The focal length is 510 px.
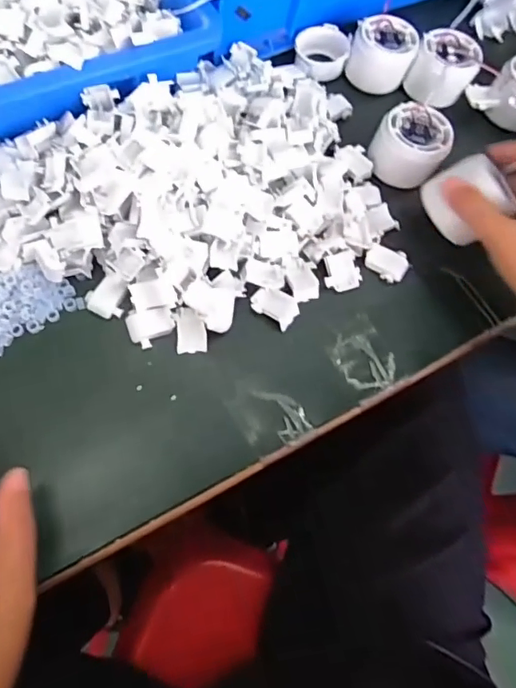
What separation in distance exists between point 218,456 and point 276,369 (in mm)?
73

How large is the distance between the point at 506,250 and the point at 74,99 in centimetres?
34.1

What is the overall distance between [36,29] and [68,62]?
0.044 meters

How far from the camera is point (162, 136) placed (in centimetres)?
33.9

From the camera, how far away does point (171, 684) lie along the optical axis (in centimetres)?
52.0

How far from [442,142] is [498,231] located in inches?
3.83

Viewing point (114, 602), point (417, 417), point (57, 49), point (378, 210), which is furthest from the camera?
point (114, 602)

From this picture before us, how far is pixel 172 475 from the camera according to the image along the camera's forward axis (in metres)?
0.354

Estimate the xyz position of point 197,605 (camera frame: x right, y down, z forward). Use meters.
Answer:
(-0.066, 0.248, 0.569)

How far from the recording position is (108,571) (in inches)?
29.15

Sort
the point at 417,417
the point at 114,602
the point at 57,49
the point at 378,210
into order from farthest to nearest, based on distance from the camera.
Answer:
the point at 114,602, the point at 417,417, the point at 378,210, the point at 57,49

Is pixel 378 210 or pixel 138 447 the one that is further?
pixel 378 210

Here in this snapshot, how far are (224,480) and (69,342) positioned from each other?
0.144 metres

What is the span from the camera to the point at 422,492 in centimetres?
54.7

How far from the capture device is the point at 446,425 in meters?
0.568

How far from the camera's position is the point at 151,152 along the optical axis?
344 millimetres

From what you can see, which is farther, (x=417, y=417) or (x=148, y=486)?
(x=417, y=417)

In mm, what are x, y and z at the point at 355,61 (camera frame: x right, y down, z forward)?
(95, -278, 464)

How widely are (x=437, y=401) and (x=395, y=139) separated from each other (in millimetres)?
279

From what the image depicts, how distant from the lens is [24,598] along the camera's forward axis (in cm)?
27.8

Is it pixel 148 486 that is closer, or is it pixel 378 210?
pixel 148 486

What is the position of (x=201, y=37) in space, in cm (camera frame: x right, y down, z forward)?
(-4.6, -25.4, 37.6)

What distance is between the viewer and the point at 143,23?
368 millimetres
